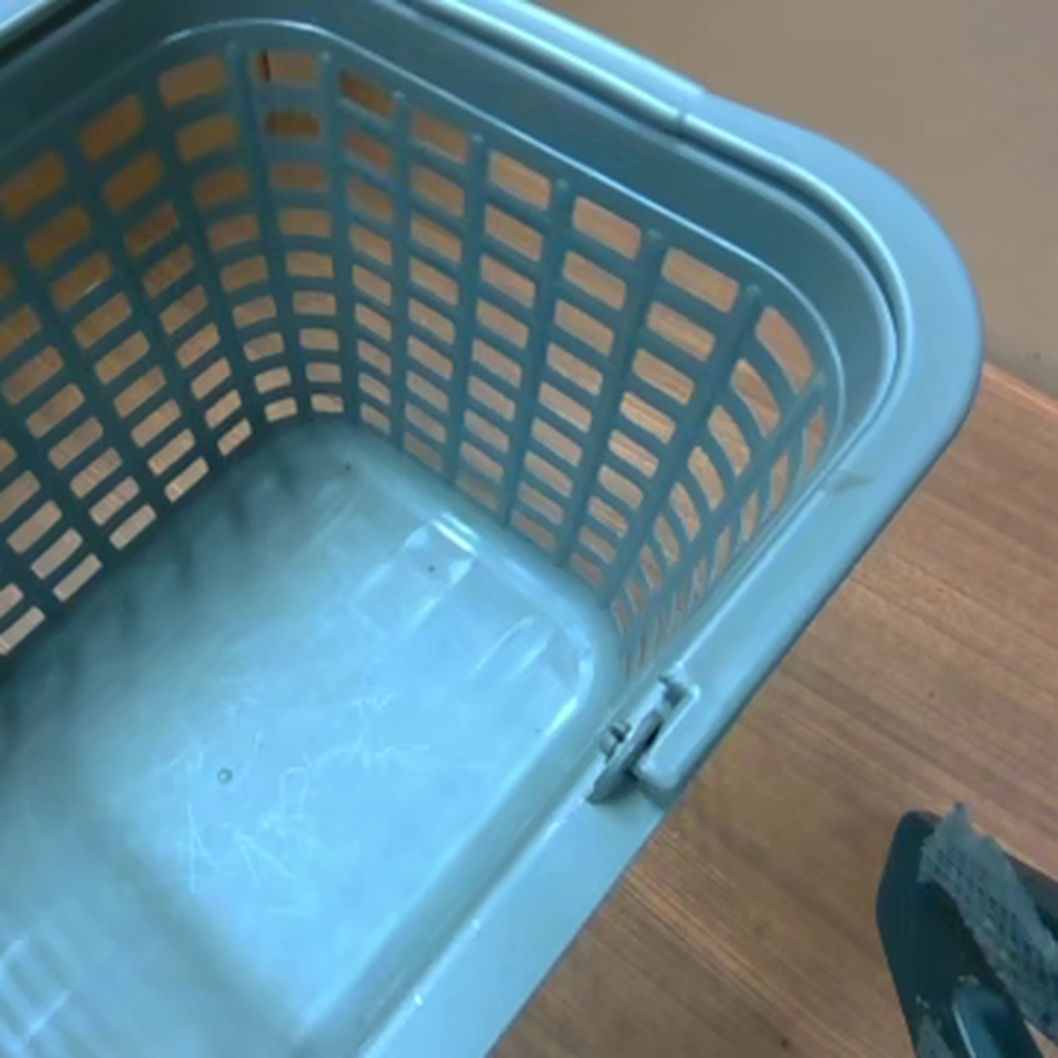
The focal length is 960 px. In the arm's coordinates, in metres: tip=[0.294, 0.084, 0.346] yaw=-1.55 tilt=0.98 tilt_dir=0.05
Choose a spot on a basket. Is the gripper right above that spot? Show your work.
Basket: at (201, 495)
Going straight down, the gripper lands at: (419, 959)
Gap right in the image ≈ -0.120 m
Gap up in the image ≈ 0.244 m
Image right, in the arm's axes = (cos(yaw), sin(yaw)) = (cos(-1.55), sin(-1.55)) = (0.021, -1.000)
Image up, in the arm's axes = (-sin(yaw), cos(yaw)) = (1.000, 0.021)
Move = gap right × image right + gap up × image up = -0.120 × (0.021, -1.000) + 0.244 × (1.000, 0.021) = (0.241, 0.125) m
New position = tip + move = (0.294, 0.084) + (0.241, 0.125) = (0.535, 0.209) m
Distance to move = √(0.241² + 0.125²) = 0.271 m
Lined up (within 0.02 m)? 0.271 ≥ 0.02, so no
